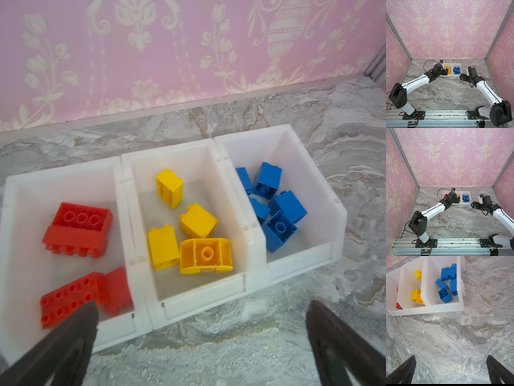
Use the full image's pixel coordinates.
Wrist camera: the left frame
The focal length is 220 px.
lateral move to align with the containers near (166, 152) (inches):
left by 1.6
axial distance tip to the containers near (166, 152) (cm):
20.3
